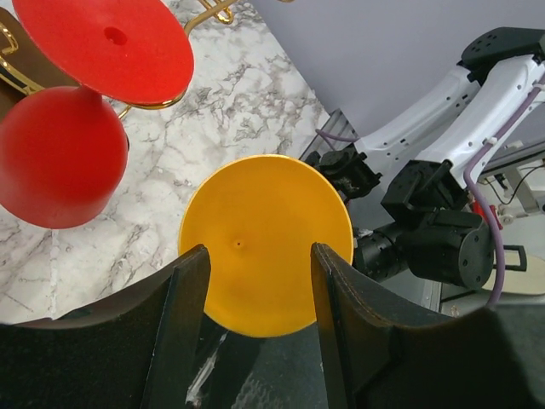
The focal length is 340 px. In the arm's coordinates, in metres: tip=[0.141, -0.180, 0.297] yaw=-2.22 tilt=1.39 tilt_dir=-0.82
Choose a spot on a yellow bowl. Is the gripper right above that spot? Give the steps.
Yellow bowl: at (260, 212)
Where the gripper would land: (218, 265)
Offset right in the image ~ 0.010 m
Offset up in the image ~ 0.025 m
Image right, in the arm's axes = (cos(yaw), sin(yaw)) = (cos(-2.22), sin(-2.22)) = (-0.605, -0.797)
Image up, in the arm's axes = (-sin(yaw), cos(yaw)) = (0.797, -0.605)
Move = offset right * image right + offset up * image up = 0.010 * (-0.605, -0.797) + 0.025 * (0.797, -0.605) = (0.014, -0.023) m
Goal = tip + move = (0.141, -0.180) + (0.014, -0.023) = (0.155, -0.203) m
Distance to move = sqrt(0.014**2 + (-0.023)**2) = 0.027 m
Lined up (within 0.02 m)? 0.027 >= 0.02, so no
